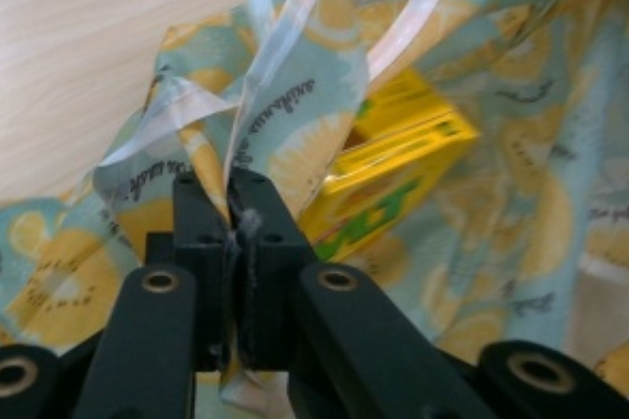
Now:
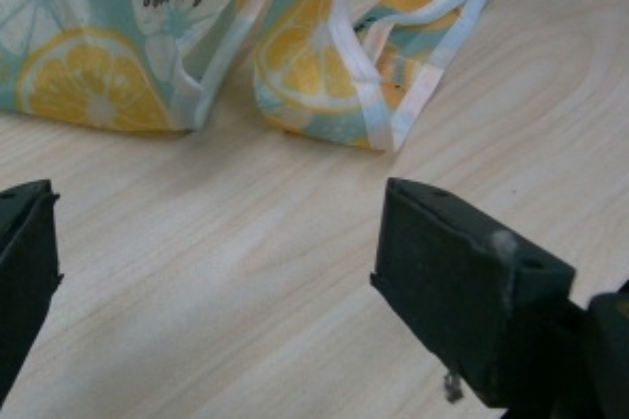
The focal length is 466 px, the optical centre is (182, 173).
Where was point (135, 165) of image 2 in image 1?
out of view
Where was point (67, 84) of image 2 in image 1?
out of view
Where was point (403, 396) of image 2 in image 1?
out of view
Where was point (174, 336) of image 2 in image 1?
out of view
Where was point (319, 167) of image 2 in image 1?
out of view
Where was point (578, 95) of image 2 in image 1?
out of view
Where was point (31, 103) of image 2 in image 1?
out of view
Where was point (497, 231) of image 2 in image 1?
on the gripper
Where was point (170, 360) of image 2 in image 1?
out of view
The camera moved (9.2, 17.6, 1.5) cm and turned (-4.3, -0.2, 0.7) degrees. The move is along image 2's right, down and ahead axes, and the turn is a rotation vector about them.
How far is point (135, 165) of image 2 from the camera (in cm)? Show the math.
Same point in image 1: out of view, so can't triangulate
Depth: about 15.1 cm
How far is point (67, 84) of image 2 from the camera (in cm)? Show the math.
Same point in image 1: out of view, so can't triangulate
Depth: about 14.6 cm
